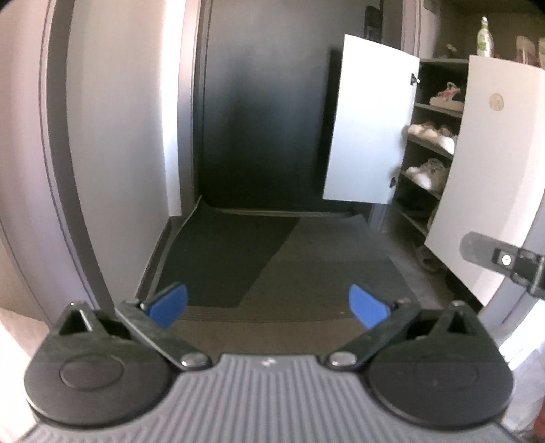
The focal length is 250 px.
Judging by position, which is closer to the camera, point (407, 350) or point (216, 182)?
point (407, 350)

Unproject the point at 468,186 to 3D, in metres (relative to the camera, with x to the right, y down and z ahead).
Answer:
(0.691, -0.145, 0.666)

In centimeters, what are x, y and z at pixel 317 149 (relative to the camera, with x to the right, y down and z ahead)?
(25.9, -41.6, 128.7)

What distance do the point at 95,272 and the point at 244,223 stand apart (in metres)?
0.853

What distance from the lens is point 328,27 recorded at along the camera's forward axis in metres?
0.956

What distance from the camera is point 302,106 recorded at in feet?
3.849

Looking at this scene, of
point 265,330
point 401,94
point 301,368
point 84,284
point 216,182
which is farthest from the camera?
point 216,182

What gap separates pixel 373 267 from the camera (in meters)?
1.050

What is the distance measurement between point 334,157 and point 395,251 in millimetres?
565

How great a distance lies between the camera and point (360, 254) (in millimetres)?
1131

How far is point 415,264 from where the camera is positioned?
3.567 feet

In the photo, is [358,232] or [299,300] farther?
[358,232]

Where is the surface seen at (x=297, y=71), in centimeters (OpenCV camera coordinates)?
(14.4, -77.9, 108.1)

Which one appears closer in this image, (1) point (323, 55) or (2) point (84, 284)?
(2) point (84, 284)

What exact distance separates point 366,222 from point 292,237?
49.3 cm

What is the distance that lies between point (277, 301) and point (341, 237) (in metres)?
0.555

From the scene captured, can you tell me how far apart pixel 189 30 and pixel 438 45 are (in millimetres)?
1228

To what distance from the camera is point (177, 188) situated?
1204 mm

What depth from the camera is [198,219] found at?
1.275 meters

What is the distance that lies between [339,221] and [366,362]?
1.377 m

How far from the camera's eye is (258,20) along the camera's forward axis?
0.938 metres

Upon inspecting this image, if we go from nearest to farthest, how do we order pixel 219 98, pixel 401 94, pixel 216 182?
1. pixel 401 94
2. pixel 219 98
3. pixel 216 182

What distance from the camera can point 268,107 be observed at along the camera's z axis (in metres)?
1.176
